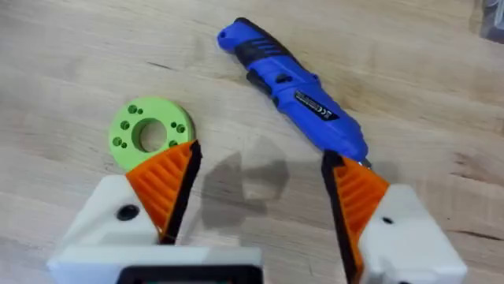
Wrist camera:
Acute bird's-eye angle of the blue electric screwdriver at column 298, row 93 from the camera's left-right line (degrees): 45
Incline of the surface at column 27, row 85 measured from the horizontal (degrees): 0
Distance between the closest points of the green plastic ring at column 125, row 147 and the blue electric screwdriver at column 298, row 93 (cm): 7.5
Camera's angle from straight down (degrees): 8
